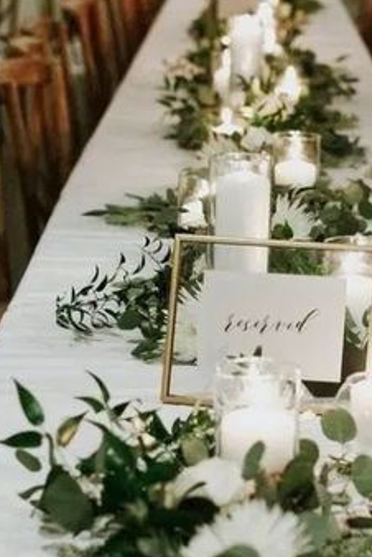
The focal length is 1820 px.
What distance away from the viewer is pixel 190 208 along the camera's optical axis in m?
2.96

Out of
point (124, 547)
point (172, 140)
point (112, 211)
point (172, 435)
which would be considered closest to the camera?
point (124, 547)

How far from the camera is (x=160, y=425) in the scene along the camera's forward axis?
182 centimetres

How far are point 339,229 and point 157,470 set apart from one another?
45.9 inches

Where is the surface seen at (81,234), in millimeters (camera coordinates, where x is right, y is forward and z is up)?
(-181, 3153, 75)

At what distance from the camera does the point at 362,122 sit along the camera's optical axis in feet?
15.1

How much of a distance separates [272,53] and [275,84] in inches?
31.8

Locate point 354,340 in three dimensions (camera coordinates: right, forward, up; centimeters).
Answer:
(22, 232, -8)

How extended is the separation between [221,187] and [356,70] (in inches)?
125

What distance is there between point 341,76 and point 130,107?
0.59m

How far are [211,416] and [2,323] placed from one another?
70 centimetres

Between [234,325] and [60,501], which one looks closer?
[60,501]

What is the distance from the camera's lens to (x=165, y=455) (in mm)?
1831

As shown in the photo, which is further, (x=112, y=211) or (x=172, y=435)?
(x=112, y=211)

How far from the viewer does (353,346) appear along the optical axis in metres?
2.33

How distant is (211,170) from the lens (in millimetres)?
2754

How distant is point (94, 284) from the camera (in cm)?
276

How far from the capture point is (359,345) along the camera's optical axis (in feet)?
7.62

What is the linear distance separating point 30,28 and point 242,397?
404 centimetres

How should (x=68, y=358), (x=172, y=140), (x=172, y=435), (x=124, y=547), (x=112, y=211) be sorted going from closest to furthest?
(x=124, y=547) → (x=172, y=435) → (x=68, y=358) → (x=112, y=211) → (x=172, y=140)

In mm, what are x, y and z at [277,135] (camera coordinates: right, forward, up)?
(167, 3306, 260)

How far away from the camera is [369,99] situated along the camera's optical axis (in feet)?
16.6
